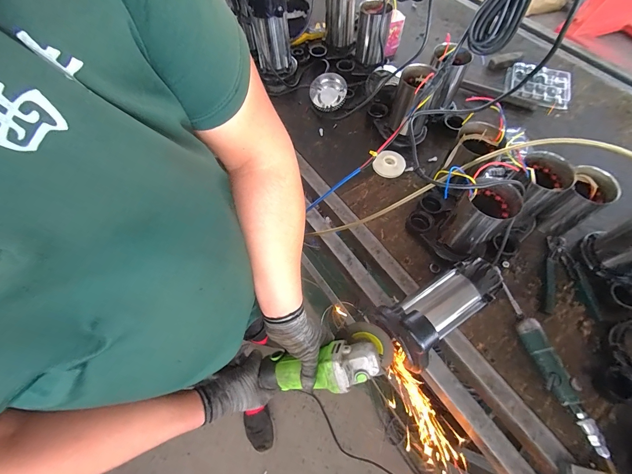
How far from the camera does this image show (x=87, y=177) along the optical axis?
6.84 inches

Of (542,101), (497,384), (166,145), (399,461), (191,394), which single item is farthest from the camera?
(399,461)

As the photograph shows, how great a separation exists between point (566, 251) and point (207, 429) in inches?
51.64

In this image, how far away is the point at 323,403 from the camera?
1.220 metres

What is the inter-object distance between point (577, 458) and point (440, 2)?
4.423 feet

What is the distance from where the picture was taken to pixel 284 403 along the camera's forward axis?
47.78 inches

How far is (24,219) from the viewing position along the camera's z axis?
0.540 ft

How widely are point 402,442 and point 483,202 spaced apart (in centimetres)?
103.1

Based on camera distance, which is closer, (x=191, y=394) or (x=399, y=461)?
(x=191, y=394)

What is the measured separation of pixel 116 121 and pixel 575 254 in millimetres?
815

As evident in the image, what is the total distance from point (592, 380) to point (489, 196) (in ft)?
1.239

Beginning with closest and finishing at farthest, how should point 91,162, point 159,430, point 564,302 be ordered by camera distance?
1. point 91,162
2. point 159,430
3. point 564,302

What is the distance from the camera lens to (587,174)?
0.596 metres

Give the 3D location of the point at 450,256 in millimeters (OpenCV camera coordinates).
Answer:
(284, 41, 622)

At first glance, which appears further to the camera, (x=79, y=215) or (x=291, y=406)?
(x=291, y=406)

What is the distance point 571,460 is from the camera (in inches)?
18.47

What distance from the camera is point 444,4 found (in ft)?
3.481

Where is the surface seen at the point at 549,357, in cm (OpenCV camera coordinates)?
(40.8, 21.0, 51.4)

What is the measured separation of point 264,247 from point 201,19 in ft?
0.795

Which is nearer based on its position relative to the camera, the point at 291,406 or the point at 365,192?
the point at 365,192

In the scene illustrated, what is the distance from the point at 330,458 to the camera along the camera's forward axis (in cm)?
112.1

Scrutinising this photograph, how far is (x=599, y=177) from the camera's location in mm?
586

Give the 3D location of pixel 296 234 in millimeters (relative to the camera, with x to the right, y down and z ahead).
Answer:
(-26, -3, 399)
